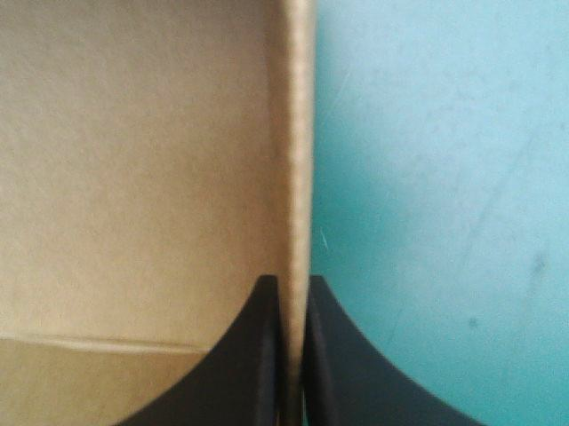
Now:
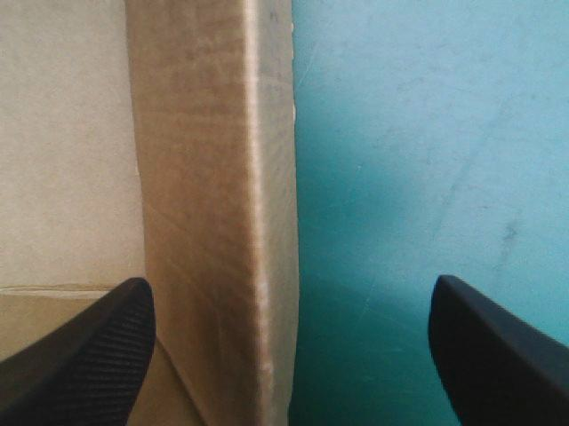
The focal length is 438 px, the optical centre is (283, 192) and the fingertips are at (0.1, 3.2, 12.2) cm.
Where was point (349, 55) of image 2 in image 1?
[380, 82]
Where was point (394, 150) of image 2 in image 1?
[422, 178]
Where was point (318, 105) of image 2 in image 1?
[349, 131]
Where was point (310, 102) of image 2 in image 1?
[341, 128]
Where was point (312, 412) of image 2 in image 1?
out of view
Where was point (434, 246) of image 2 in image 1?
[462, 276]
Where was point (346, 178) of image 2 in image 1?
[374, 205]
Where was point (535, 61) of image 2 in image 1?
[564, 91]
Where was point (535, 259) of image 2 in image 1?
[564, 292]
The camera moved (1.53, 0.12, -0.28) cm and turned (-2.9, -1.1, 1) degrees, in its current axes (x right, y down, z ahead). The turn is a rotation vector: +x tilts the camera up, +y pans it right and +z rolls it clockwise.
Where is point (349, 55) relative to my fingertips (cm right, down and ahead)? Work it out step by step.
Match in image 1: (380, 82)
Lens distortion: small
Without the rotation = (380, 82) rotated by (2.9, 1.1, -1) degrees = (388, 56)
Shift in x = 388 - 349 = 39 px
Pixels from centre = 388 - 283 = 105 px
Depth = (focal length · move right - pixels from centre · move ahead) / shift = (438 · 1.53 - 105 · (-0.28)) / 39 = (670.14 - (-29.4)) / 39 = 699.54 / 39 = 17.9 cm
Right of the camera = (x - centre x) · depth / focal length = (349 - 283) · 17.9 / 438 = 2.7 cm
Down from the camera = (y - centre y) · depth / focal length = (55 - 192) · 17.9 / 438 = -5.6 cm
Offset = (right, down, depth) - fingertips = (2.7, -5.6, 17.9) - (0.1, 3.2, 12.2) = (2.6, -8.8, 5.7) cm
Between the fingers? no
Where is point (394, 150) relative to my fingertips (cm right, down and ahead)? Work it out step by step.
Match in image 1: (422, 178)
Lens distortion: small
Without the rotation = (422, 178) rotated by (2.9, 1.1, -1) degrees = (431, 153)
Shift in x = 431 - 394 = 37 px
Pixels from centre = 431 - 283 = 148 px
Depth = (focal length · move right - pixels from centre · move ahead) / shift = (438 · 1.53 - 148 · (-0.28)) / 37 = (670.14 - (-41.44)) / 37 = 711.58 / 37 = 19.2 cm
Right of the camera = (x - centre x) · depth / focal length = (394 - 283) · 19.2 / 438 = 4.9 cm
Down from the camera = (y - centre y) · depth / focal length = (150 - 192) · 19.2 / 438 = -1.8 cm
Offset = (right, down, depth) - fingertips = (4.9, -1.8, 19.2) - (0.1, 3.2, 12.2) = (4.8, -5.0, 7.0) cm
Between the fingers? no
